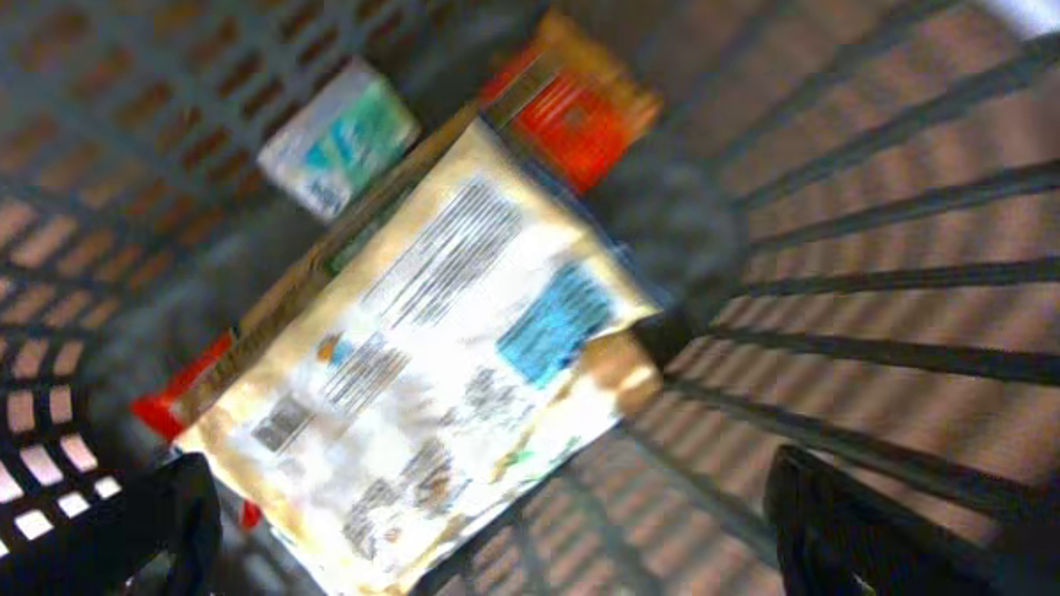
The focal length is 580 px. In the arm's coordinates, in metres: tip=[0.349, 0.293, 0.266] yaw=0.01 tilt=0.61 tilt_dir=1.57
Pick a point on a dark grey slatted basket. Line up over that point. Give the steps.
Dark grey slatted basket: at (830, 200)
Spot straight below the gripper: (488, 407)
Offset right in the image ≈ 0.155 m
Offset up in the image ≈ 0.095 m
Image right, in the arm's axes = (cos(yaw), sin(yaw)) = (cos(0.01), sin(0.01)) = (1.000, 0.010)
Image up, in the arm's axes = (-sin(yaw), cos(yaw)) = (-0.010, 1.000)
Move = offset right * image right + offset up * image up = 0.155 * (1.000, 0.010) + 0.095 * (-0.010, 1.000) = (0.154, 0.097) m
New position = tip + move = (0.349, 0.293) + (0.154, 0.097) = (0.503, 0.390) m
Length of the move = sqrt(0.154^2 + 0.097^2) = 0.182 m
Already lined up (within 0.02 m)? 0.182 >= 0.02, so no
